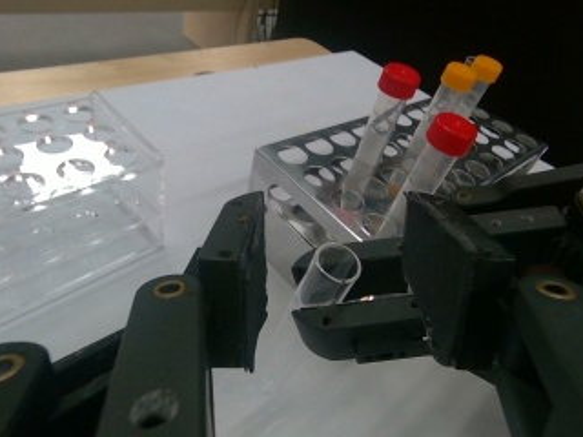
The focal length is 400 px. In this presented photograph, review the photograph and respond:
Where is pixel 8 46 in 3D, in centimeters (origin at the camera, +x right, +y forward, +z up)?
(-126.9, 177.0, 77.2)

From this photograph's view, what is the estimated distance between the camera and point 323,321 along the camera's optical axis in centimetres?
12.1

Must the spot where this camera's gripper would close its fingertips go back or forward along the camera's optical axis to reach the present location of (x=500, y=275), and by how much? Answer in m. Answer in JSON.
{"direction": "back", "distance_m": 0.044}

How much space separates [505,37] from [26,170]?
3.481 ft

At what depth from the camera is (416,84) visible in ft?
0.70

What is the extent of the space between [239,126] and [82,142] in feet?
0.64

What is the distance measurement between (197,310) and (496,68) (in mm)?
302

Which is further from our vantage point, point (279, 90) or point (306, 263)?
point (279, 90)

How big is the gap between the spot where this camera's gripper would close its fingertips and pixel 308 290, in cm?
2.9

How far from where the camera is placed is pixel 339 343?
123 mm

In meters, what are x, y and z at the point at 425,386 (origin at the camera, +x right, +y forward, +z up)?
(0.079, 0.232, -0.100)

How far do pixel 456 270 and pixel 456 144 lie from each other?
120 mm

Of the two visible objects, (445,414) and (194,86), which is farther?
(194,86)

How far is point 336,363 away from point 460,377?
7.9 cm

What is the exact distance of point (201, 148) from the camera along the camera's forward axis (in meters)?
0.35

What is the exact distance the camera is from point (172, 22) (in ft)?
7.78

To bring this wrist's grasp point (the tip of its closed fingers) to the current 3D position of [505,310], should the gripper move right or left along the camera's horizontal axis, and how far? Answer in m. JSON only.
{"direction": "right", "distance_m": 0.027}

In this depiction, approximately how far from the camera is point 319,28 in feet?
4.48

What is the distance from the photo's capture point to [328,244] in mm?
137

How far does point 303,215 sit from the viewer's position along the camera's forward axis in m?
0.24

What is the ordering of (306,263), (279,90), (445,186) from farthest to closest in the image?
(279,90) → (445,186) → (306,263)

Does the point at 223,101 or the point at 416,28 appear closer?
the point at 223,101

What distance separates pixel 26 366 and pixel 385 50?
1296mm

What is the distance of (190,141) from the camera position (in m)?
0.36

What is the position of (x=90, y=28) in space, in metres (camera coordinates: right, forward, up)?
(-1.062, 2.082, 1.005)

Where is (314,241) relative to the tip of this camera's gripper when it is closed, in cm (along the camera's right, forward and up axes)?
(0.3, 12.2, -0.6)

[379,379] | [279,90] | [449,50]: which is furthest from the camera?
[449,50]
